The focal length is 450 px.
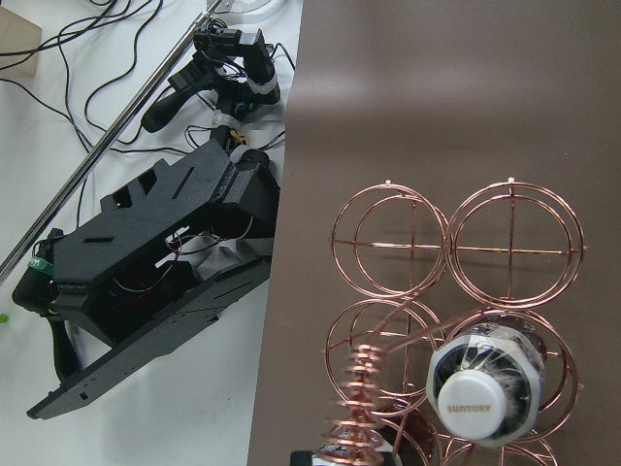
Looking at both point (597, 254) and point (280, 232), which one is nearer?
point (597, 254)

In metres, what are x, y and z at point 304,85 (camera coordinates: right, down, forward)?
(-0.008, -0.171, 0.515)

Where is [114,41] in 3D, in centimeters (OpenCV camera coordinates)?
(-32.9, -32.6, 75.6)

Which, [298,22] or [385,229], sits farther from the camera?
[298,22]

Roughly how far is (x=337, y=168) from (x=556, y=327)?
10.39 inches

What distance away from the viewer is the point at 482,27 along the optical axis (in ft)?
1.482

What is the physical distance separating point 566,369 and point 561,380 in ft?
0.036

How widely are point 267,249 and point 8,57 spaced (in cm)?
57.9

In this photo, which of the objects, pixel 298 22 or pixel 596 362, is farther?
pixel 298 22

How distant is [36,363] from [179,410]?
296mm

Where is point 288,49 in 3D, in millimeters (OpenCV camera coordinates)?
(-31, -260, 631)

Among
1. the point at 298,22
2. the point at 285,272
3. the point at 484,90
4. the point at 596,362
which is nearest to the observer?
the point at 596,362

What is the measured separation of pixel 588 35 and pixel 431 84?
0.146 m

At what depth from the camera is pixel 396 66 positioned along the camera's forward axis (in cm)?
48.0

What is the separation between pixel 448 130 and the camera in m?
0.456

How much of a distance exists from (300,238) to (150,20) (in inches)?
19.24

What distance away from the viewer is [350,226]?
483 mm

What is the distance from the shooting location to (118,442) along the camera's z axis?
2.257ft

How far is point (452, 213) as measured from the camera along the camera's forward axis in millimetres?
448

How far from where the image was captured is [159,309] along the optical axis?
0.603 m

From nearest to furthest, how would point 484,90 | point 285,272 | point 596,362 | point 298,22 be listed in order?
point 596,362
point 484,90
point 285,272
point 298,22

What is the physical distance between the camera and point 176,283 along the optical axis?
0.618 m

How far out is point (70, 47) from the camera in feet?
2.591
